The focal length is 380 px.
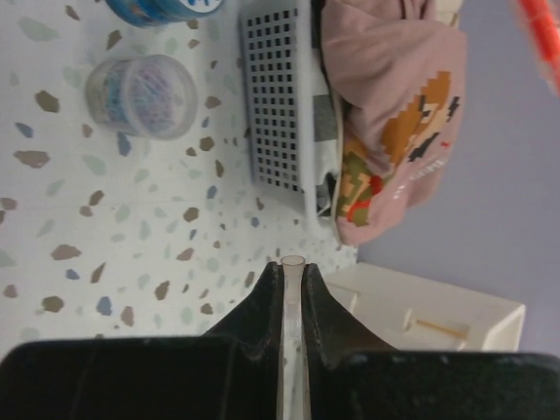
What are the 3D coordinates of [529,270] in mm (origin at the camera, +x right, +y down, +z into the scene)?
(386, 93, 570)

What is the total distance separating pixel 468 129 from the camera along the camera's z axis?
24.07 inches

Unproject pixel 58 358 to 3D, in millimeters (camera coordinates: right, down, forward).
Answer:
(-19, 13, 33)

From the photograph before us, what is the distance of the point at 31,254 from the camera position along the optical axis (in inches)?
10.73

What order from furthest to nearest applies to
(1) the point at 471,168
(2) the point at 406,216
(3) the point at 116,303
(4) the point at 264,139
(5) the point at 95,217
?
(2) the point at 406,216 > (1) the point at 471,168 > (4) the point at 264,139 > (3) the point at 116,303 > (5) the point at 95,217

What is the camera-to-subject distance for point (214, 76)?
0.378 meters

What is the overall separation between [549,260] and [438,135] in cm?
32.1

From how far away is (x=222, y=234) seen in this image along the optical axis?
42.1 cm

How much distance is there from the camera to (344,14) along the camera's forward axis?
11.31 inches

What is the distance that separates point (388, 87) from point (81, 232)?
0.876ft

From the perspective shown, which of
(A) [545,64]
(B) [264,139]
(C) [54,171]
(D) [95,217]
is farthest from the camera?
(B) [264,139]

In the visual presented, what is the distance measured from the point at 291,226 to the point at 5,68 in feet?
1.164

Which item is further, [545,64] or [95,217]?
[95,217]

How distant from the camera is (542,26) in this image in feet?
0.291

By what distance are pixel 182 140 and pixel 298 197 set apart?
12.2 centimetres

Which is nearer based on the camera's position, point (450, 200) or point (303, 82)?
point (303, 82)

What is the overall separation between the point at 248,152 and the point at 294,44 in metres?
0.139

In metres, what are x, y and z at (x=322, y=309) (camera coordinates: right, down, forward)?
(0.010, 0.024, 0.092)

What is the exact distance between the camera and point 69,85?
275mm

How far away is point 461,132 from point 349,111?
36.3cm

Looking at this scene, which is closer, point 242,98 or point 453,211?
point 242,98

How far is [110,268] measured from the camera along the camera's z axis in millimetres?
322

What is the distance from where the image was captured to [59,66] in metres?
0.268
